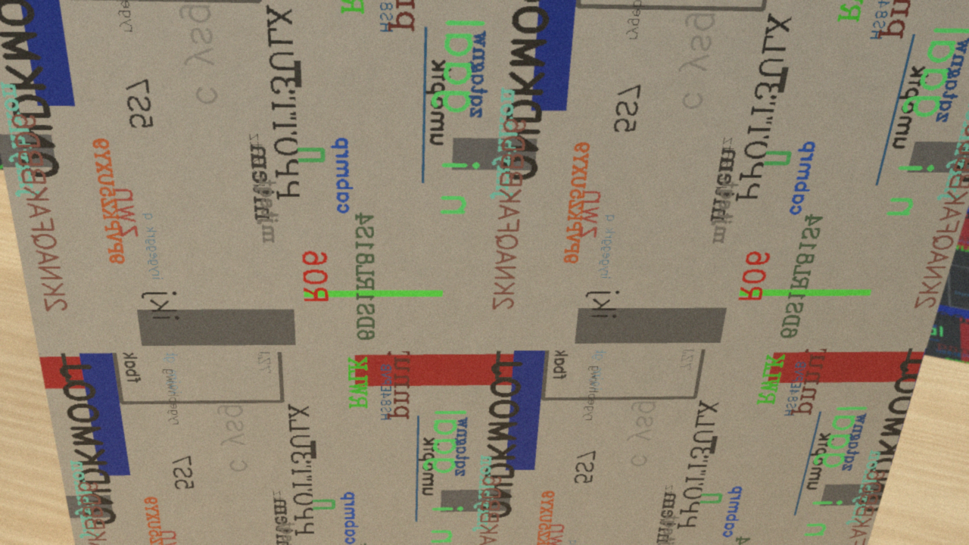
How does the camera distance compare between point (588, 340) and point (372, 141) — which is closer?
point (372, 141)

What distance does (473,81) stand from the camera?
203 millimetres

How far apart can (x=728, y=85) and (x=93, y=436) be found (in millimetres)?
134

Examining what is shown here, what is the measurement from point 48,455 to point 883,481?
244 mm

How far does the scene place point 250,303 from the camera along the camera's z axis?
224 mm

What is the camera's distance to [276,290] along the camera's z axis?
22.2 centimetres

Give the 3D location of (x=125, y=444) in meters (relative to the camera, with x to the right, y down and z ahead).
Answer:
(-0.069, 0.033, 0.239)

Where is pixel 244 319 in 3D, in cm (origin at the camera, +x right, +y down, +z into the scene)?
(-4.3, 0.9, 22.5)

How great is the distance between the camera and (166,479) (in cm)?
24.5

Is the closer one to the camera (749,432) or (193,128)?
(193,128)

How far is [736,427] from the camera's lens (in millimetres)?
248

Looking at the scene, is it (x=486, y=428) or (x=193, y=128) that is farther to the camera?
(x=486, y=428)

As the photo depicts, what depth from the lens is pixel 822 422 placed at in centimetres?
24.9

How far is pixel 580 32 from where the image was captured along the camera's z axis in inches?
7.84

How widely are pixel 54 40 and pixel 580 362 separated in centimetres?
10.9

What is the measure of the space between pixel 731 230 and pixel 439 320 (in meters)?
0.06

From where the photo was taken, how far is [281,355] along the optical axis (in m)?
0.23

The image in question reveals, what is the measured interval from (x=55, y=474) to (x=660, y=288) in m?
0.22

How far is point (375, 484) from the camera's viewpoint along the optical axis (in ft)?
0.82

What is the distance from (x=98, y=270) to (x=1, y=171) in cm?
33.0

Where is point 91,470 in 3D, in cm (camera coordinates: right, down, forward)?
(-7.6, 3.8, 24.2)
